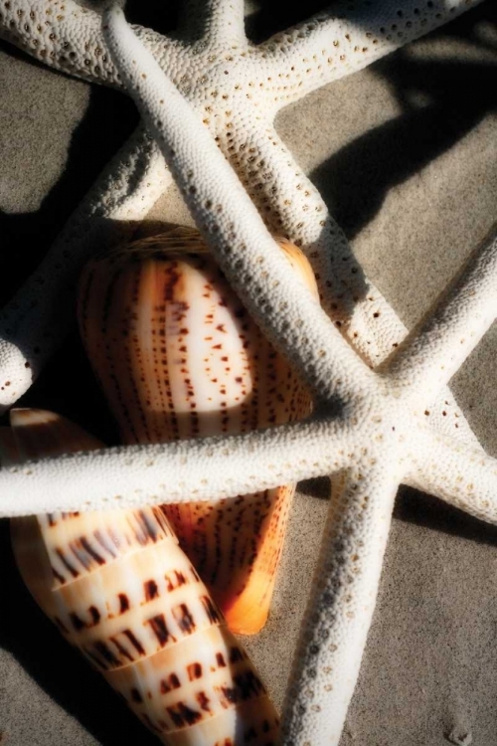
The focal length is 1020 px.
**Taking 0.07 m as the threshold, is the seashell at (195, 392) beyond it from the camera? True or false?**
true

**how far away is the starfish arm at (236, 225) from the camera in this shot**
That's 14.0 cm.

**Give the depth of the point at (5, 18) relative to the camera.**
Depth: 15.8 cm.

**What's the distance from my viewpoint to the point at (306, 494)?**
Roughly 17.2 cm from the viewpoint.

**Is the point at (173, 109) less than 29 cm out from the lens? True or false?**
true

